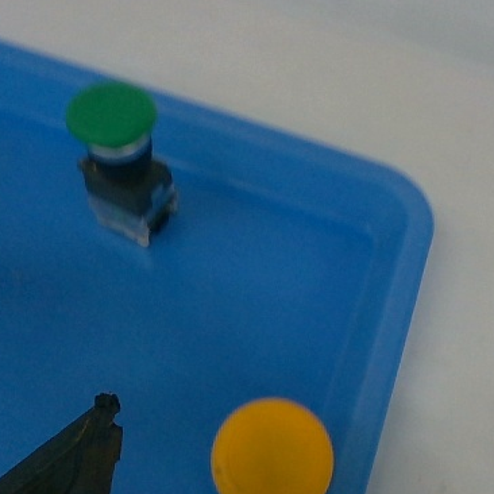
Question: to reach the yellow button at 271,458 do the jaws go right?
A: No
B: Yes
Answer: A

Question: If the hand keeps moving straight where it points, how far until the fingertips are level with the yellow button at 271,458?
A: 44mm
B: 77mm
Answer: A

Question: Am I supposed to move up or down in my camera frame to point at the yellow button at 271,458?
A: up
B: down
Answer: B

